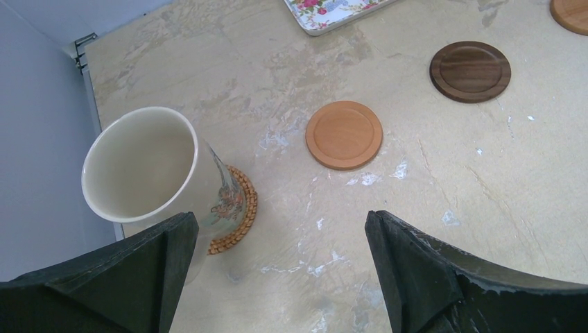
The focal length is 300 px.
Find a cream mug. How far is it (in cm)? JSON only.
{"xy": [156, 175], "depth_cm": 28.8}
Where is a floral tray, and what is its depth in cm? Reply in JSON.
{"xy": [321, 15], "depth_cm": 43.5}
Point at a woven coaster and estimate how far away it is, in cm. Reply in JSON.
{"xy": [221, 244], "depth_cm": 32.9}
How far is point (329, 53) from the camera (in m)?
0.410
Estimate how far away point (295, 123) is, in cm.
37.7
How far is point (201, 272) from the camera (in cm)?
32.6
